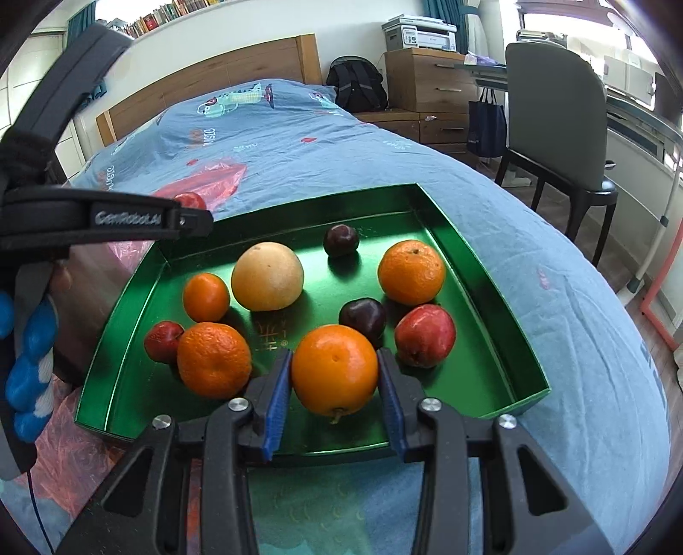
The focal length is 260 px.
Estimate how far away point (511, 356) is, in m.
0.120
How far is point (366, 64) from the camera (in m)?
1.204
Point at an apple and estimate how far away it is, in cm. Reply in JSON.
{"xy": [425, 334], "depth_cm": 12.6}
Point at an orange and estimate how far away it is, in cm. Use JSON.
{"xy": [214, 357], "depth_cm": 12.5}
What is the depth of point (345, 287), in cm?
19.6
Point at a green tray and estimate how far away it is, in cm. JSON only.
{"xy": [491, 372], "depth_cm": 12.9}
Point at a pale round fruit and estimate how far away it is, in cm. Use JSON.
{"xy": [267, 280], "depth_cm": 16.7}
